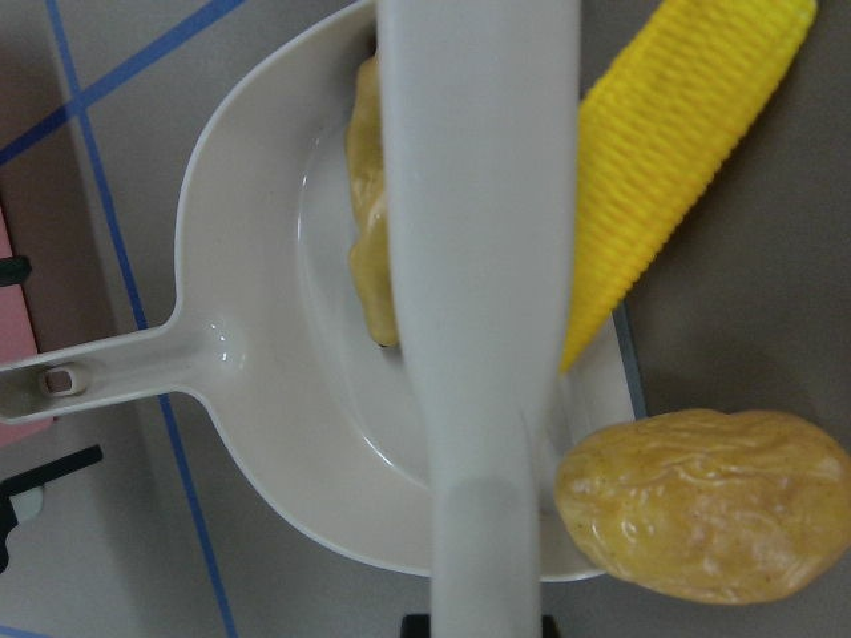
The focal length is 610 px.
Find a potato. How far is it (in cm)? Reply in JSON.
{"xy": [705, 505], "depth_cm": 18.6}
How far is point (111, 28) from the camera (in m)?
0.354
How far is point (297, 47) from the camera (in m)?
0.230
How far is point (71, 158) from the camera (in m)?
0.398
